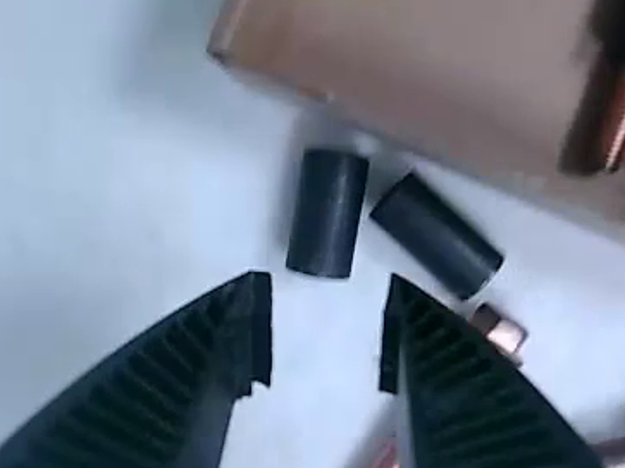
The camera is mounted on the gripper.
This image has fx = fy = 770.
[INFO] depth to the point at [581, 98]: 0.207m
[INFO] the point at [205, 260] observed depth: 0.219m
[INFO] depth at the point at [150, 369]: 0.111m
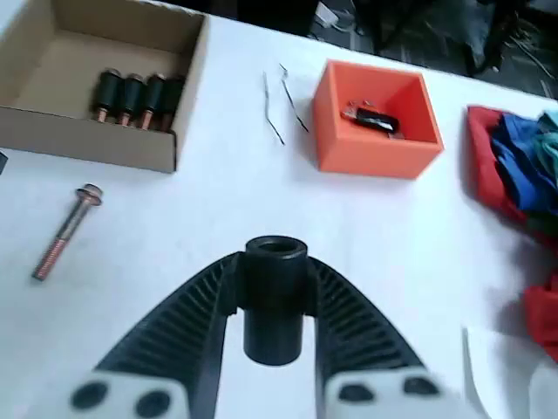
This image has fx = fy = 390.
[INFO] depth to the point at [441, 186]: 0.387m
[INFO] the point at [151, 22] observed depth: 0.374m
[INFO] depth at the point at [356, 364]: 0.084m
